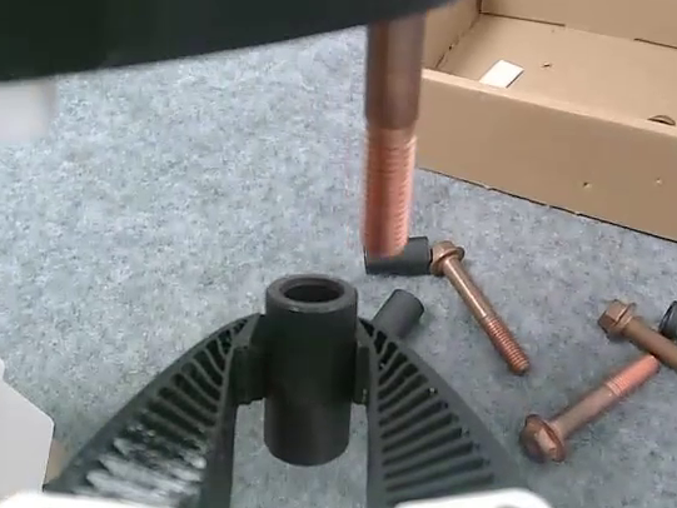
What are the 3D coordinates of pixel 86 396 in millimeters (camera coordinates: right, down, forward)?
(-119, 67, 270)

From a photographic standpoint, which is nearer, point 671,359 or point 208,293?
point 671,359

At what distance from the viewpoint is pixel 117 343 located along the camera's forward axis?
0.287 m

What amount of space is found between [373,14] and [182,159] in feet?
1.056

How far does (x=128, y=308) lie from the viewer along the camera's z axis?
29.9cm

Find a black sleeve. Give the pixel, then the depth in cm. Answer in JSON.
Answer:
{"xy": [307, 369], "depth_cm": 11.2}

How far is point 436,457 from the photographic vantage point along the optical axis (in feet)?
0.290

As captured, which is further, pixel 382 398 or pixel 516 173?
pixel 516 173

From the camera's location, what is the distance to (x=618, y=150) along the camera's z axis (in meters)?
0.271

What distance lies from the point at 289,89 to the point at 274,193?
10.0 centimetres

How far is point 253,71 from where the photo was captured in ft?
1.374

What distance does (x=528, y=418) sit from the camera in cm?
24.0

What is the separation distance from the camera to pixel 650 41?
1.319 ft

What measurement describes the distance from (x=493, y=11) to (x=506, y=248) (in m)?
0.227

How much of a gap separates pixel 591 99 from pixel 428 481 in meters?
0.354

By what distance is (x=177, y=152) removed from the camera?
372 millimetres

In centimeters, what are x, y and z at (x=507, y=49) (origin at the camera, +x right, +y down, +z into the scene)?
(12.4, -15.0, 41.1)
